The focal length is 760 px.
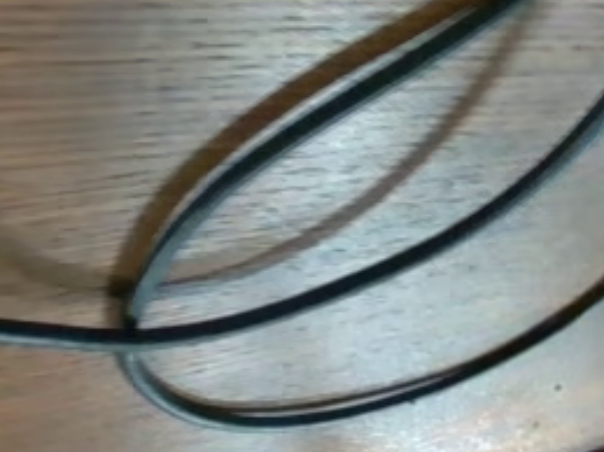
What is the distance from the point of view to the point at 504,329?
0.681ft

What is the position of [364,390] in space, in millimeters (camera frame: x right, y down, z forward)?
(17, 45, 205)

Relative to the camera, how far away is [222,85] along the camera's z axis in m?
0.109

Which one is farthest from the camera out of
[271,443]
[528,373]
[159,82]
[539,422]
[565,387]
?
[539,422]

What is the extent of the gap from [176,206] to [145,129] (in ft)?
0.059

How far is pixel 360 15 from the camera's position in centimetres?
10.9

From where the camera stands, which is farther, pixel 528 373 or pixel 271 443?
pixel 528 373

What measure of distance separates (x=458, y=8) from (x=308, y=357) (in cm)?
9.3

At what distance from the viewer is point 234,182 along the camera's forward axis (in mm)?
124

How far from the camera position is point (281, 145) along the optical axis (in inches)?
4.78

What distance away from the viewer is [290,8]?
104 millimetres

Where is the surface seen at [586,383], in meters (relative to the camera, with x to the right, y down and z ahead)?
(0.100, 0.056, 0.266)

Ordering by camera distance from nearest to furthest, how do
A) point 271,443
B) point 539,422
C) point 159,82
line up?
1. point 159,82
2. point 271,443
3. point 539,422

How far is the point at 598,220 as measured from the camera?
17.9cm

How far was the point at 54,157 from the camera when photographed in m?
0.108

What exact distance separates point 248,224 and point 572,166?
0.231 ft

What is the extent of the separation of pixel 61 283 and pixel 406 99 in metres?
0.066

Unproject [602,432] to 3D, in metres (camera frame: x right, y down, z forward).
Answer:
(0.129, 0.089, 0.322)

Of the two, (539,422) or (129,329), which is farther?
(539,422)

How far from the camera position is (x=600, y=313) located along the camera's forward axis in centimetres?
22.3

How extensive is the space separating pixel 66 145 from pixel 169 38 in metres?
0.022

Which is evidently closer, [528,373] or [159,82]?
[159,82]

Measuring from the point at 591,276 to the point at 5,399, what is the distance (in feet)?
0.482
